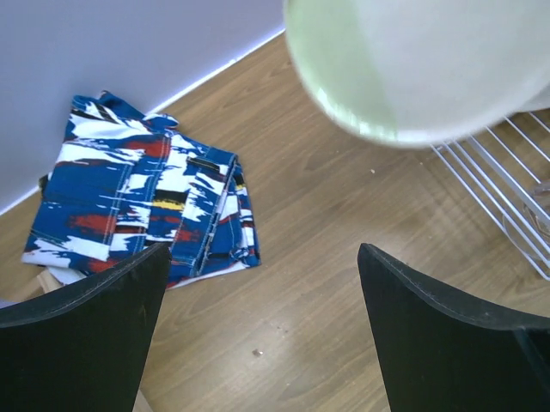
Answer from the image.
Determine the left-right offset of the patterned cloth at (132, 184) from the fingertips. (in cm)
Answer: 18.4 cm to the left
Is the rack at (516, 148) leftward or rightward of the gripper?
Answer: right
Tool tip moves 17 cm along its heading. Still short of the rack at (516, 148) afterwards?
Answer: yes
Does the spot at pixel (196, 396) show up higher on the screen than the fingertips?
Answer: no
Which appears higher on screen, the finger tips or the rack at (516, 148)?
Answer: the rack at (516, 148)
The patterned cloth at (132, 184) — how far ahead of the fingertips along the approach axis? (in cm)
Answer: 22.7 cm
